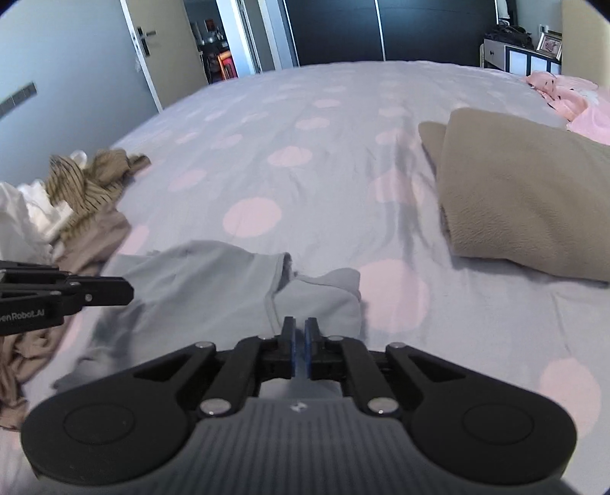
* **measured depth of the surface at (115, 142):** 153.5 cm.
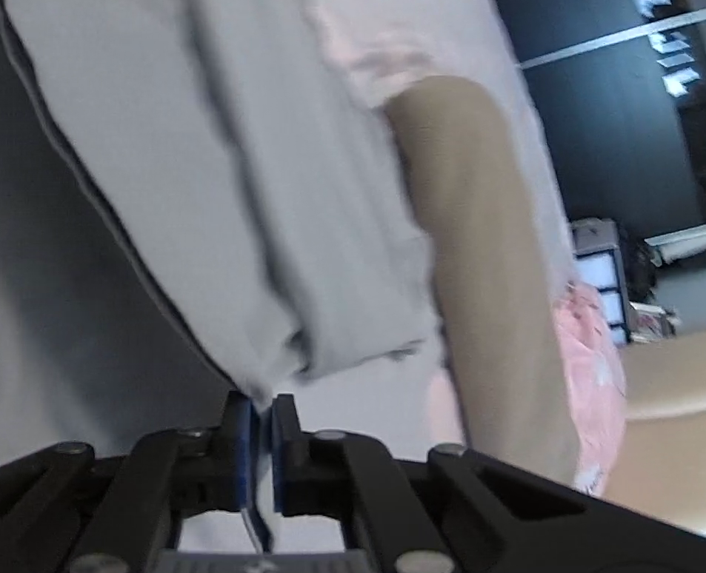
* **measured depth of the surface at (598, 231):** 192.8 cm.
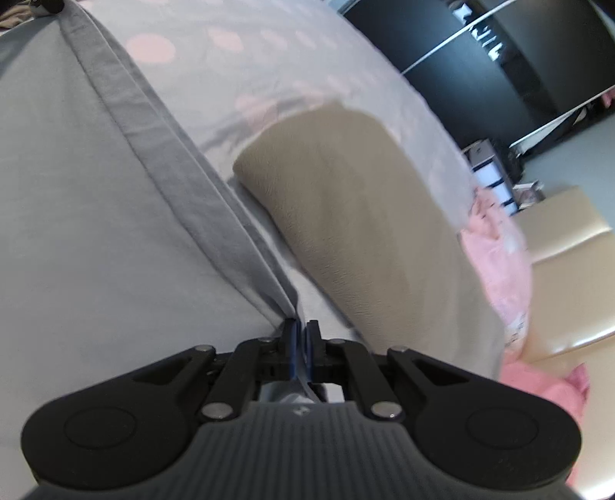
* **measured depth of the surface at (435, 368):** 7.2 cm.
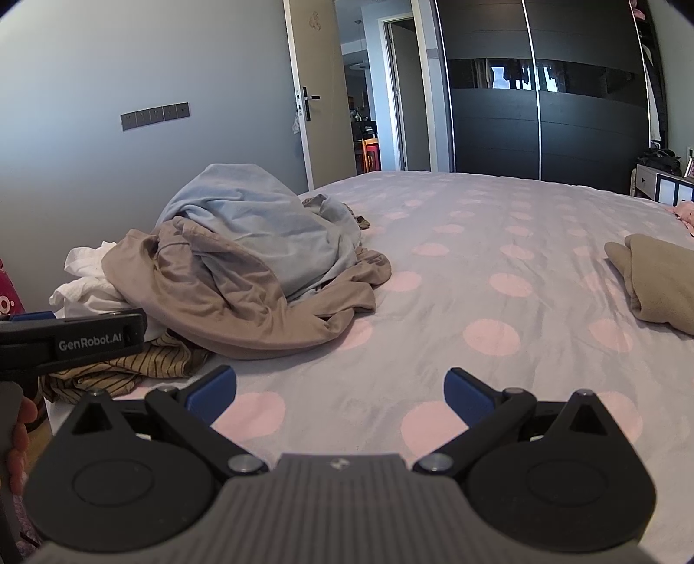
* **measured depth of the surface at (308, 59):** 192.3 cm.
